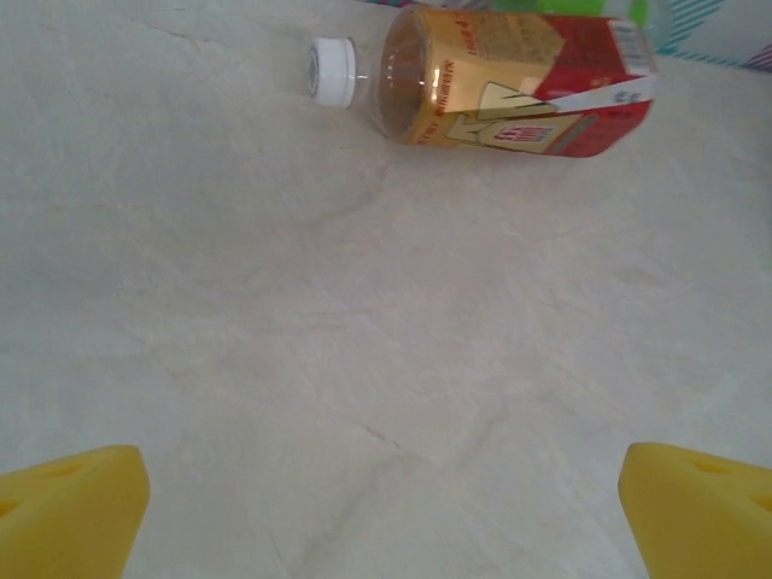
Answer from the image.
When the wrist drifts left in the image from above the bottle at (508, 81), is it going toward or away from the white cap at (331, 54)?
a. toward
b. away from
a.
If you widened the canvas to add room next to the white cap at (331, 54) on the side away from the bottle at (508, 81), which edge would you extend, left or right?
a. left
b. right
a.
